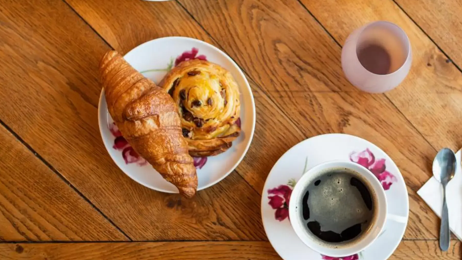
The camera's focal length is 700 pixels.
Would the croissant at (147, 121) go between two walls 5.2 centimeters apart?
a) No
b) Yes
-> a)
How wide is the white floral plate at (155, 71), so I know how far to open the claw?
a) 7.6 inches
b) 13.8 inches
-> a)
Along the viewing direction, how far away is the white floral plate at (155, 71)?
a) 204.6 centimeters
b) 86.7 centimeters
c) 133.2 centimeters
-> b)
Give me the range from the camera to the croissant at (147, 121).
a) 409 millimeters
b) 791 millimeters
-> b)
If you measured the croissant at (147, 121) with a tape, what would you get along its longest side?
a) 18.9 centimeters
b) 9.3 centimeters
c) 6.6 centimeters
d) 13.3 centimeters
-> a)
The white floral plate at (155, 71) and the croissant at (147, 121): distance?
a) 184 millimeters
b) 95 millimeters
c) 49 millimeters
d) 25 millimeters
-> b)
